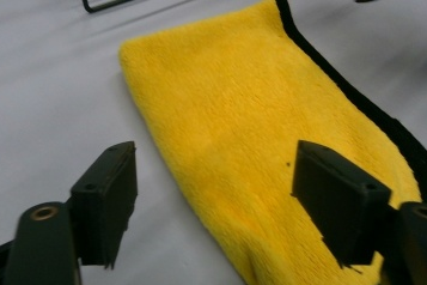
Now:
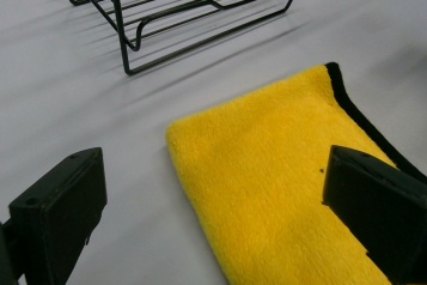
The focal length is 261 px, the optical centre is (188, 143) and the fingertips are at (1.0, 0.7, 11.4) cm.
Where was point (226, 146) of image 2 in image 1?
[176, 64]
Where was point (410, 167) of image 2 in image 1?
[352, 90]
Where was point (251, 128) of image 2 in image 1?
[201, 50]
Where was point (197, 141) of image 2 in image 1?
[147, 58]
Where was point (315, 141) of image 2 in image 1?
[262, 64]
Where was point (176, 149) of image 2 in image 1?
[126, 64]
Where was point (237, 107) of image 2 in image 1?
[187, 30]
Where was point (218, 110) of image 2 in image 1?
[168, 31]
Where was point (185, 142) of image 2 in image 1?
[136, 58]
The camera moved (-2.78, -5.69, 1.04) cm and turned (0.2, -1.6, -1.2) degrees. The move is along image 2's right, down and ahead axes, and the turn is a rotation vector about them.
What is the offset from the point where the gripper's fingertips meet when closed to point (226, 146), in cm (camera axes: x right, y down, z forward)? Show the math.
In image 1: (176, 64)
Lens distortion: small
With the camera's turn undone = (176, 64) rotated by (-0.2, 1.6, 1.2) degrees = (185, 65)
Parallax in y = 65 - 146 = -81 px
Pixels from centre = 65 - 143 = -78 px
Depth = (focal length * move down - pixels from centre * move ahead) / parallax = (261 * (-5.69) - (-78) * 1.04) / (-81) = (-1485.09 - (-81.12)) / (-81) = -1403.97 / (-81) = 17.3 cm
Right of the camera = (x - centre x) * depth / focal length = (226 - 188) * 17.3 / 261 = 2.5 cm
Down from the camera = (y - centre y) * depth / focal length = (146 - 143) * 17.3 / 261 = 0.2 cm
Offset = (right, down, depth) - fingertips = (2.5, 0.2, 17.3) - (1.0, 0.7, 11.4) = (1.5, -0.5, 5.9) cm
Would the fingertips close on that exact spot? no
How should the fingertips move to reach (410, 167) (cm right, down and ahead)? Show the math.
In image 1: (352, 90)
Lens distortion: small
With the camera's turn undone = (352, 90) rotated by (-0.2, 1.6, 1.2) degrees = (363, 94)
Parallax in y = 94 - 167 = -73 px
Pixels from centre = 94 - 143 = -49 px
Depth = (focal length * move down - pixels from centre * move ahead) / parallax = (261 * (-5.69) - (-49) * 1.04) / (-73) = (-1485.09 - (-50.96)) / (-73) = -1434.13 / (-73) = 19.6 cm
Right of the camera: about 16.9 cm
Down from the camera: about 1.8 cm
Offset = (right, down, depth) - fingertips = (16.9, 1.8, 19.6) - (1.0, 0.7, 11.4) = (15.9, 1.1, 8.2) cm
Would the fingertips close on that exact spot? no
